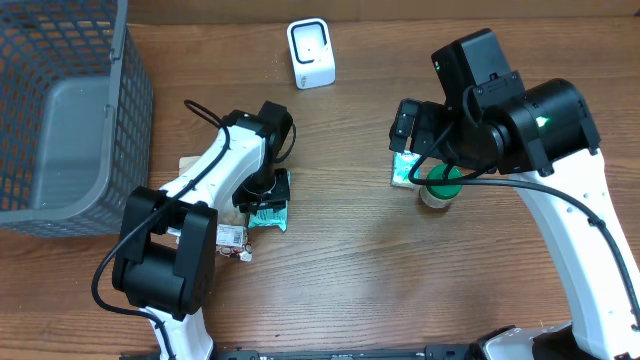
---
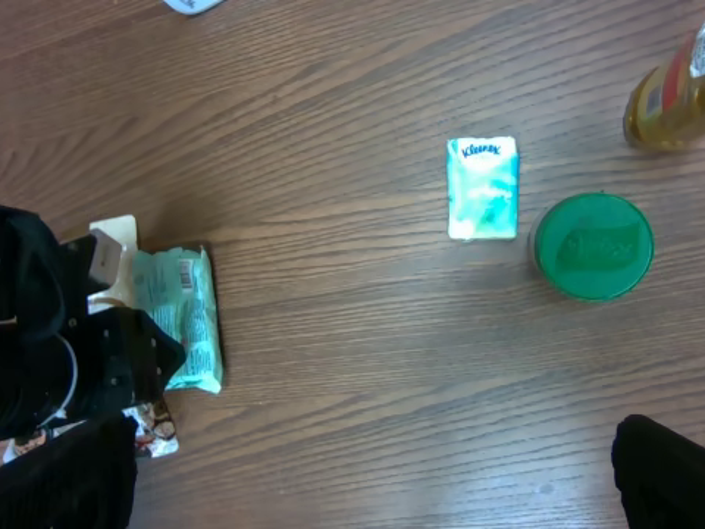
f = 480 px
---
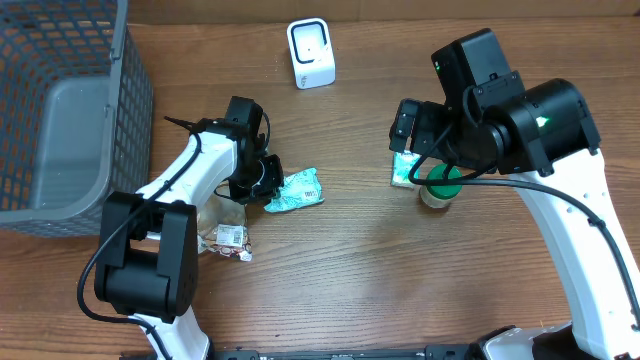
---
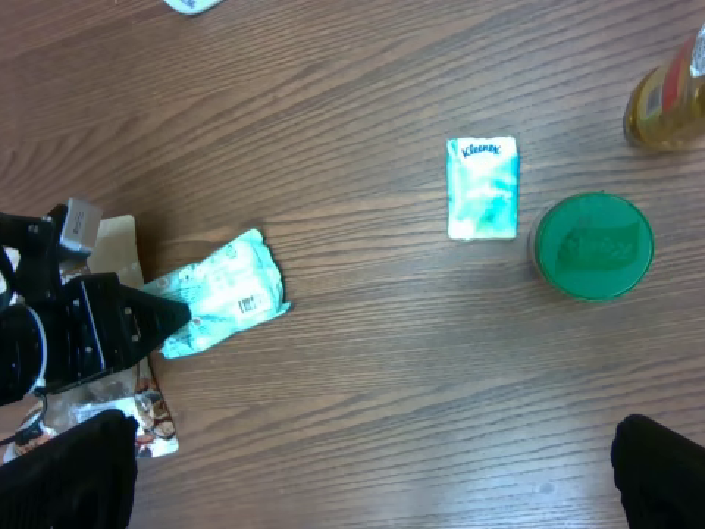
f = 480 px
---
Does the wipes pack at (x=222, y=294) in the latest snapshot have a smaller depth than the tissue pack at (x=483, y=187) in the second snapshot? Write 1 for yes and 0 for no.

0

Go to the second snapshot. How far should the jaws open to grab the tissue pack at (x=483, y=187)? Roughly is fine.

about 5 cm

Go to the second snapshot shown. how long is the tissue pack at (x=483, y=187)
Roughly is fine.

about 7 cm

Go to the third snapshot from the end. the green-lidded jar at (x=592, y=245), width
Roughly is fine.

about 7 cm

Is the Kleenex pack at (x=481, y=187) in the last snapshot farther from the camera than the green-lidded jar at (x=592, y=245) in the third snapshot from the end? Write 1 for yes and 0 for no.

1

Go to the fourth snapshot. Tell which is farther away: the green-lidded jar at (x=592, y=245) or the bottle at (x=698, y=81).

the green-lidded jar

